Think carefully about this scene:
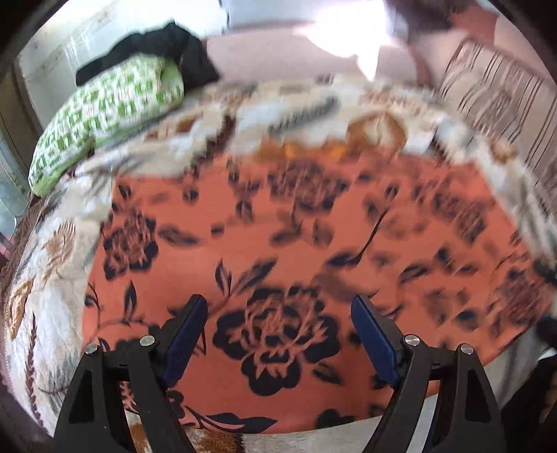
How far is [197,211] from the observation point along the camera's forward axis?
0.606 feet

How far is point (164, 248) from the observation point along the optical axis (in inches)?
6.32

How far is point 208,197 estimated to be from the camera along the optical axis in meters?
0.196

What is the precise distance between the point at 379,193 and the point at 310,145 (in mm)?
145

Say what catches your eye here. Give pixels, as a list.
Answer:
- striped cushion (494, 101)
- green-and-white pillow (104, 108)
- black garment (167, 45)

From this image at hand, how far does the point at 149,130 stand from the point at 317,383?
0.525m

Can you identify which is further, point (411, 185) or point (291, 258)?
point (411, 185)

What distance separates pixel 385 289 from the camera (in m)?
0.129

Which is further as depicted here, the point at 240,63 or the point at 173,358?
the point at 240,63

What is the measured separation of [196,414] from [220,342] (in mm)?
51

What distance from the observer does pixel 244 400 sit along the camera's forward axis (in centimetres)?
9.3

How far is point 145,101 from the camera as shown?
1.045 ft

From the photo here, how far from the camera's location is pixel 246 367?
10.6 centimetres

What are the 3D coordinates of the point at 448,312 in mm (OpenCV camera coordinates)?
(123, 52, 111)

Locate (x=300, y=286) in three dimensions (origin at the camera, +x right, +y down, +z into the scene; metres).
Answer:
(0.015, 0.031, 0.138)

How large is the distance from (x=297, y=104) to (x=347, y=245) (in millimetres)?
352

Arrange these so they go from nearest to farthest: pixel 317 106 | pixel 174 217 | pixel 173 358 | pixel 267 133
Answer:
pixel 173 358
pixel 174 217
pixel 267 133
pixel 317 106

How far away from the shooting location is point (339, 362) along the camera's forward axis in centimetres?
10.3
